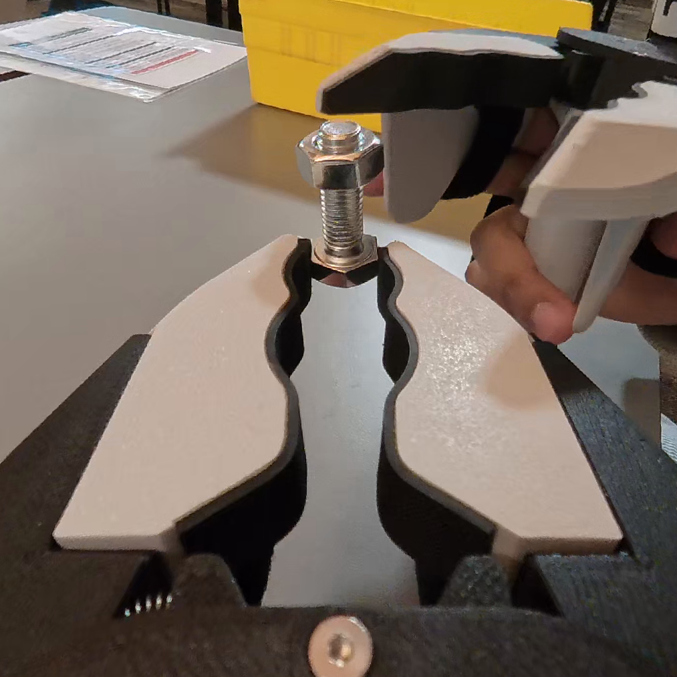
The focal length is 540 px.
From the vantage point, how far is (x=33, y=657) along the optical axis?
0.189 feet

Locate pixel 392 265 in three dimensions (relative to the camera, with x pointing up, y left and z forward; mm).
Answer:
(17, -12, 115)

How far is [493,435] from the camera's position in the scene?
7.8 cm

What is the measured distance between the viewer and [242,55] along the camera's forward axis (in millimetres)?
605

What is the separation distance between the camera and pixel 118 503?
0.232 feet

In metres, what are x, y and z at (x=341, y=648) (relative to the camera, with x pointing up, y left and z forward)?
(-0.029, 0.000, 0.056)

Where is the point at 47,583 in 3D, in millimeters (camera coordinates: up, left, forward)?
(-26, 32, 63)

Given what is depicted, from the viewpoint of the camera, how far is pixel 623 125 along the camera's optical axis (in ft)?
0.319

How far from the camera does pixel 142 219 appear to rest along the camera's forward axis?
33.5 centimetres

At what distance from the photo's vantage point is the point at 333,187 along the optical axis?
0.112 meters

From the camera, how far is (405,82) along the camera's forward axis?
5.22 inches

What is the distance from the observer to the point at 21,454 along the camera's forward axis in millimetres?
77
